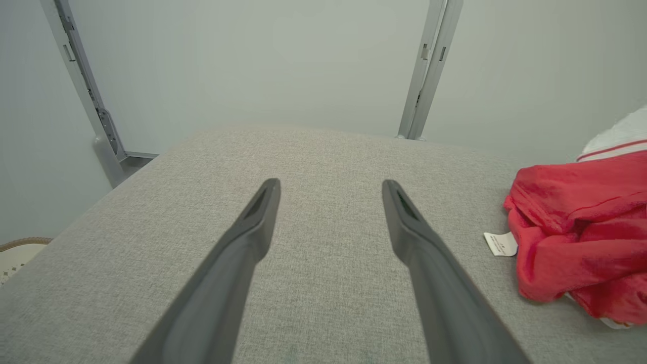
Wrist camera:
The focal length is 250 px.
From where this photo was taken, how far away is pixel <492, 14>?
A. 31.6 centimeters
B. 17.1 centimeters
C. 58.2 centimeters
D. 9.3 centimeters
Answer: C.
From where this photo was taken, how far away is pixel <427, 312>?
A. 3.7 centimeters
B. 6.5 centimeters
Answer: B.
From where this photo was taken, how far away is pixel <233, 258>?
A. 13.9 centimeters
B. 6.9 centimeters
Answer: B.
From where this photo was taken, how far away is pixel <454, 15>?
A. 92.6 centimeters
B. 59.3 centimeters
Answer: B.
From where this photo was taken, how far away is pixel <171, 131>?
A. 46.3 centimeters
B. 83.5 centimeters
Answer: B.
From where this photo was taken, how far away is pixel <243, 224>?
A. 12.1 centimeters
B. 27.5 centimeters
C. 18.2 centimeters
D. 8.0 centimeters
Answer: D.
